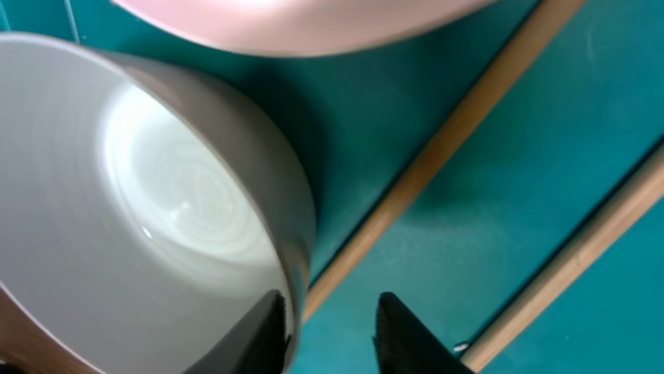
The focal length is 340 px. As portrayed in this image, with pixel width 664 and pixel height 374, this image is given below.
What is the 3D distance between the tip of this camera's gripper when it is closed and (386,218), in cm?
3.5

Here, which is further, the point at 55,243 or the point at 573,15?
the point at 55,243

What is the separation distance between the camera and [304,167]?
0.116m

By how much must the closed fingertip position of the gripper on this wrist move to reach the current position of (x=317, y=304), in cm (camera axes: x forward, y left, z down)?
(4.5, 0.4, 1.5)

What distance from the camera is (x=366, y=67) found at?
96 mm

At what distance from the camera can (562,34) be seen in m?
0.079

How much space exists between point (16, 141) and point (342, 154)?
0.357 feet

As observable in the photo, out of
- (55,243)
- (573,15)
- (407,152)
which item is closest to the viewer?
(573,15)

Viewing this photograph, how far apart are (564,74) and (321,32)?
6.1cm

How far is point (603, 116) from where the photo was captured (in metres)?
0.084

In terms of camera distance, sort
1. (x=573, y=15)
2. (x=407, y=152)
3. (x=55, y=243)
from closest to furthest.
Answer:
(x=573, y=15)
(x=407, y=152)
(x=55, y=243)

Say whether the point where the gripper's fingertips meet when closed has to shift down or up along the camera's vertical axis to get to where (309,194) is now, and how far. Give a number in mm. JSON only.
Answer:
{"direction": "up", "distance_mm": 32}

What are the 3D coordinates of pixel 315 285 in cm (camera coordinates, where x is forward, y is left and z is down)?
(13.6, 0.5, 4.0)

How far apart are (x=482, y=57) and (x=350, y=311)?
10.3 centimetres

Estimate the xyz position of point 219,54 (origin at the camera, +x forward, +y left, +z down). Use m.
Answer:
(0.108, 0.035, -0.042)

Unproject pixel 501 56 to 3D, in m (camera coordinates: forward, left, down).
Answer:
(0.085, -0.044, -0.033)

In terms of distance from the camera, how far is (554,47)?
0.265 feet

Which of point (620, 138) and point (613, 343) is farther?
point (613, 343)

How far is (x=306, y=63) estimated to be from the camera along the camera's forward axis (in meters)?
0.101

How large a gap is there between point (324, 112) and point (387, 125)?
0.79 inches

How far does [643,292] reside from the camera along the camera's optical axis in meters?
0.099

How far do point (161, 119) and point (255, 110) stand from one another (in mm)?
38

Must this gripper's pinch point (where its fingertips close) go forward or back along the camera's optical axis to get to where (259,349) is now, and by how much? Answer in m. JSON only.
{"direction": "back", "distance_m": 0.028}

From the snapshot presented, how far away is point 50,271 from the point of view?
5.02 inches

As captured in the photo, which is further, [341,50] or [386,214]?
[386,214]

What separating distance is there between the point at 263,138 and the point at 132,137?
0.203 feet

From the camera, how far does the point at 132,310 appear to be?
137 mm
